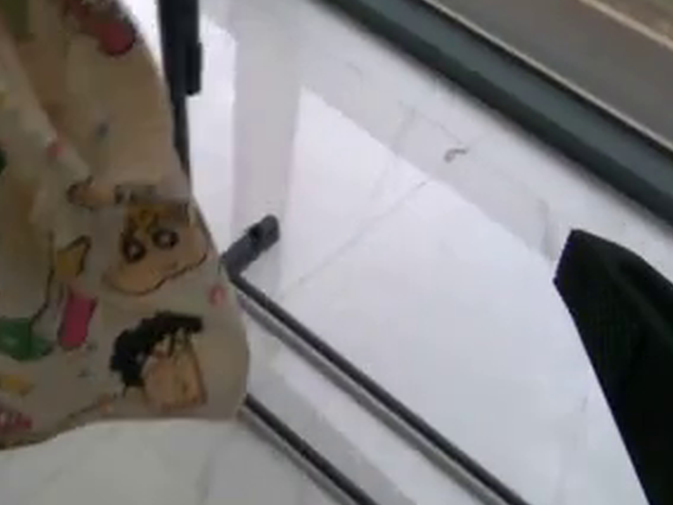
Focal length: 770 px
Q1. which is nearer, the surface at (472, 100) or the surface at (340, 224)
A1. surface at (340, 224)

Q2. Tell me the distance from the camera to the surface at (271, 352). Give it in m. No need to be exact.
A2. 1.2

Q3. If I'm looking through this camera, how far away is the surface at (513, 295), in m? No need to be exact.
A3. 1.4

